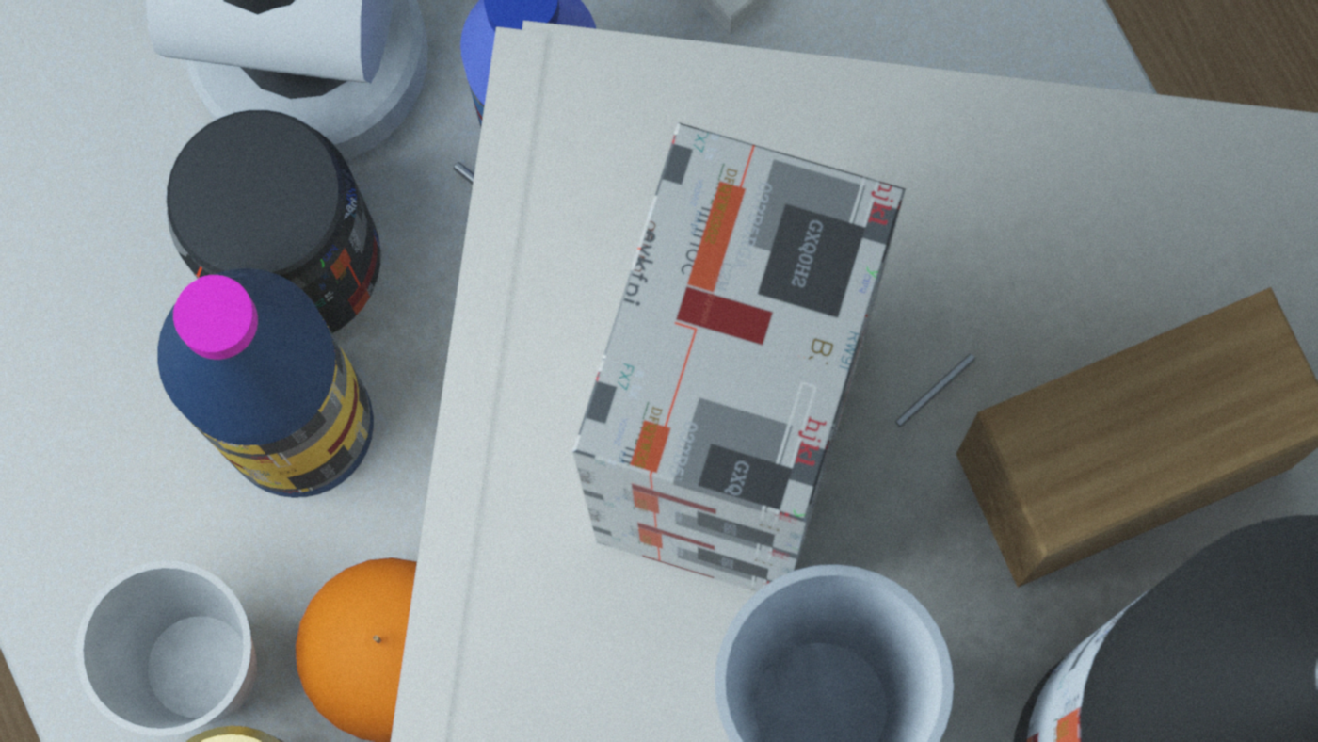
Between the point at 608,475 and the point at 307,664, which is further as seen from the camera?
the point at 307,664

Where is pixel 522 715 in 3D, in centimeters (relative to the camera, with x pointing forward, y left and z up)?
(84.0, 4.3, -10.9)

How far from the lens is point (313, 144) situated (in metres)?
1.132

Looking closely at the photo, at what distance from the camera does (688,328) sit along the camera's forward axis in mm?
697

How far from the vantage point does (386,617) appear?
3.711 feet

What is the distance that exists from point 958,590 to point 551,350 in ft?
0.501

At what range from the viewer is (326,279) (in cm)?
114.9

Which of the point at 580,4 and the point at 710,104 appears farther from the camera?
the point at 580,4

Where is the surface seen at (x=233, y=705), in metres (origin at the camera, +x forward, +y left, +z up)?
(1.147, 0.184, -0.145)

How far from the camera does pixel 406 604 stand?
44.67 inches

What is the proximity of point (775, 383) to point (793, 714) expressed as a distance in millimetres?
176

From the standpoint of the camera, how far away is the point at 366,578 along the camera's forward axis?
3.752ft

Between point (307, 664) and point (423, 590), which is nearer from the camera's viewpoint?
point (423, 590)

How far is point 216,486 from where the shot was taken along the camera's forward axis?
1.219m

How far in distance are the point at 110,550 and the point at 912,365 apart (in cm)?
49.2

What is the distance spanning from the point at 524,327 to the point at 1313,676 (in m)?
0.374

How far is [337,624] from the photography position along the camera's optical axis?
1134mm
